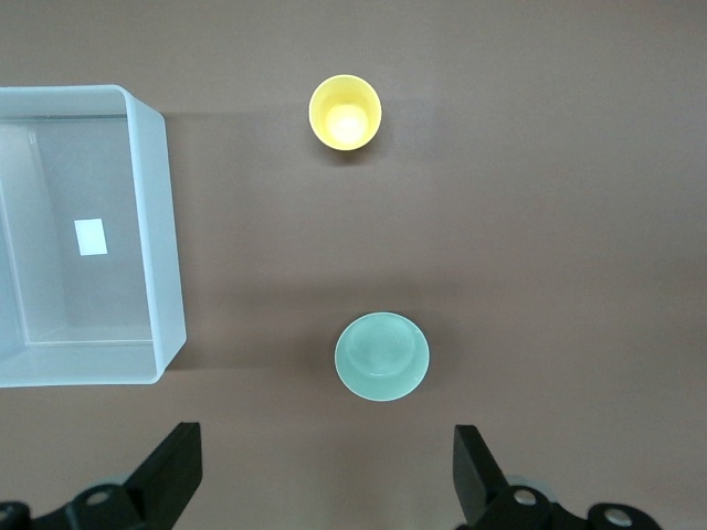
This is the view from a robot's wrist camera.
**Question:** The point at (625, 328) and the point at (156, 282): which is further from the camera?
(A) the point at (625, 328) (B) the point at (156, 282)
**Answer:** (A) the point at (625, 328)

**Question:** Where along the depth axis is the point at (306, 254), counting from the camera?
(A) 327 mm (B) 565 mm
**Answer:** (B) 565 mm

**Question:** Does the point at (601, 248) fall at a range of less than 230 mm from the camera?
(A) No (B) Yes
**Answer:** (A) No

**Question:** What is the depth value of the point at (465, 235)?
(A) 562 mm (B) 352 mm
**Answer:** (A) 562 mm

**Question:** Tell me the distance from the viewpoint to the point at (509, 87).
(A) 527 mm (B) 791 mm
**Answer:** (A) 527 mm

